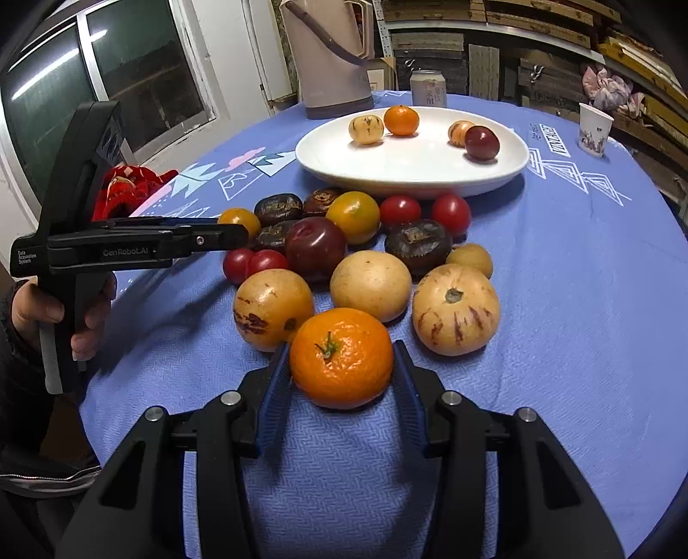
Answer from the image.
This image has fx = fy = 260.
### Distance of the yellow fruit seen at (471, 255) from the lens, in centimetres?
14 centimeters

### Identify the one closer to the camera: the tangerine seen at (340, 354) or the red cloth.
the tangerine

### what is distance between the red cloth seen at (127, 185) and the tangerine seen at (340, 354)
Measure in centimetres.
89 centimeters

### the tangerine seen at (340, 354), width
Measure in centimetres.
4 centimeters

